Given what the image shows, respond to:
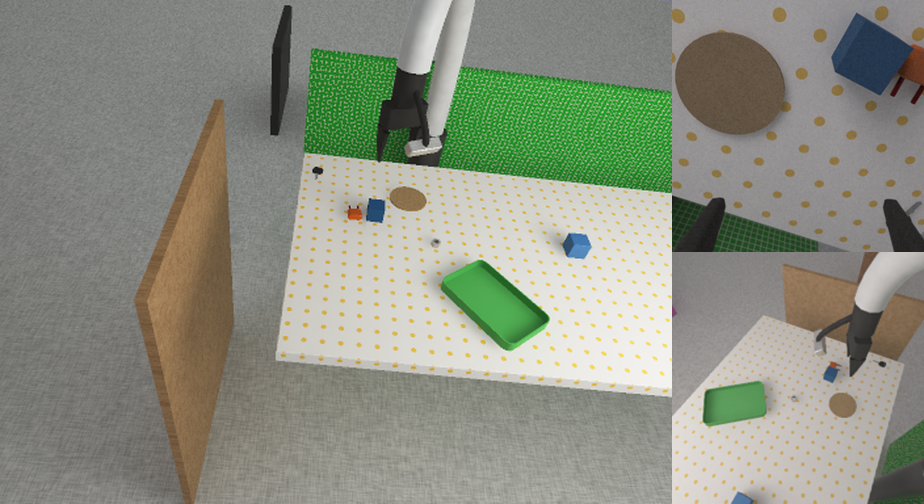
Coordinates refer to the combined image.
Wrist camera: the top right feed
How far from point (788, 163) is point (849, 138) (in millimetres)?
64

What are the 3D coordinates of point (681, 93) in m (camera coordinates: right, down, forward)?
(-0.095, -0.027, 0.219)

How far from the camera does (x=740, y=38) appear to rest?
0.20 m

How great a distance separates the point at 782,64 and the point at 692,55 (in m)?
0.07

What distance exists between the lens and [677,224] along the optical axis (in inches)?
19.33

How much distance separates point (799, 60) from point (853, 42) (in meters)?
0.06

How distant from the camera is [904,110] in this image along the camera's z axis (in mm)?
223

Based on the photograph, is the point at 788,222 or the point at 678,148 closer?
the point at 678,148

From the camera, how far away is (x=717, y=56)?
20.3 centimetres

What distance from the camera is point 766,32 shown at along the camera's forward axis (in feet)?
0.64

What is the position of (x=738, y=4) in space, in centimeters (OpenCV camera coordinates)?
(-4.2, -8.6, 18.7)

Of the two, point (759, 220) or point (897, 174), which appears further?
point (759, 220)

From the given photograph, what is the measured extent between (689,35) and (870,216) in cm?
25.0

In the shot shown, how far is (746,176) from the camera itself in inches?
10.49

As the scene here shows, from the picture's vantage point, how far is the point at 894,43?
160 millimetres

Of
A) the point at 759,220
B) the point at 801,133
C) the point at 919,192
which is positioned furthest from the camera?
the point at 759,220

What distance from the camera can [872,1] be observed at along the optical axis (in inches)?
7.17
